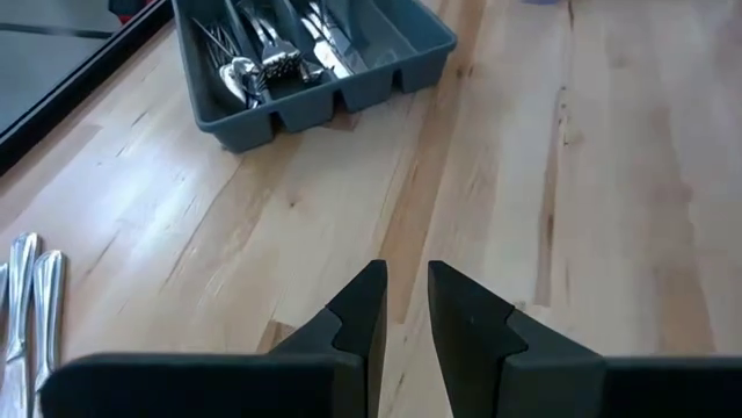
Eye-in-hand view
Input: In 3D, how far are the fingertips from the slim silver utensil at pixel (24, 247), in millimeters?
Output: 347 mm, roughly.
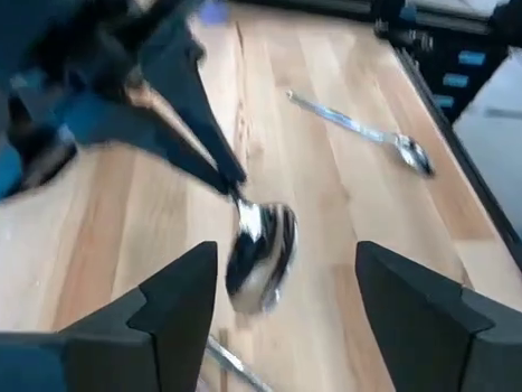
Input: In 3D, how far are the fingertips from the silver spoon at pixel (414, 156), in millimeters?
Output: 289 mm, roughly.
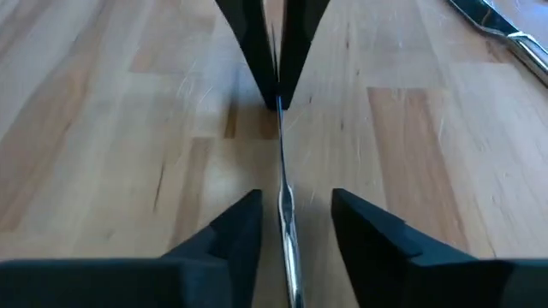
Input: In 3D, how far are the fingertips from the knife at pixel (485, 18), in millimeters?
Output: 172 mm, roughly.
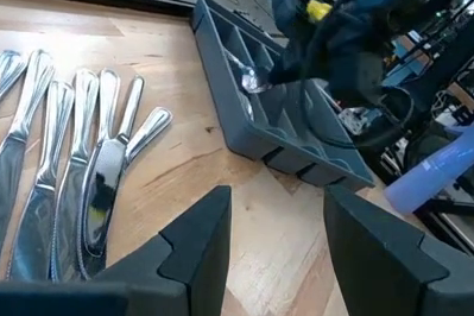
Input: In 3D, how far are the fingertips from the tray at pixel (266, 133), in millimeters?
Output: 273 mm, roughly.
